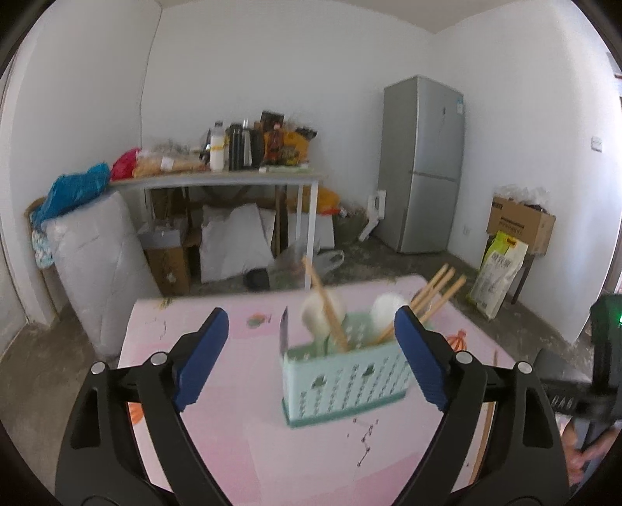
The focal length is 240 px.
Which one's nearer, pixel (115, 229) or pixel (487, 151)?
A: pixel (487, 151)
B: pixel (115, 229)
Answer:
B: pixel (115, 229)
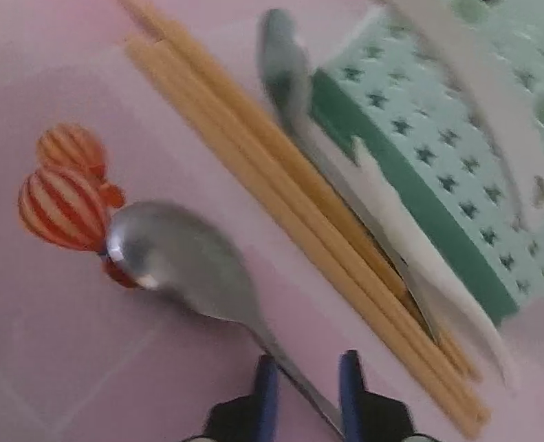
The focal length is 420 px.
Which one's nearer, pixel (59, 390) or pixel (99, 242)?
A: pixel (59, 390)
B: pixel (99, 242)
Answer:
A: pixel (59, 390)
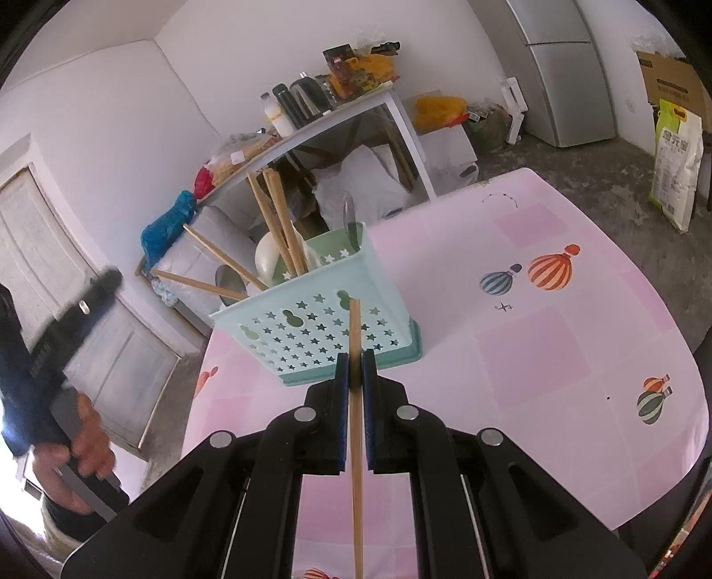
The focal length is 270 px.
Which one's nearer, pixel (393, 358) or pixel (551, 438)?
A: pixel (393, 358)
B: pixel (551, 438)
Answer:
B: pixel (551, 438)
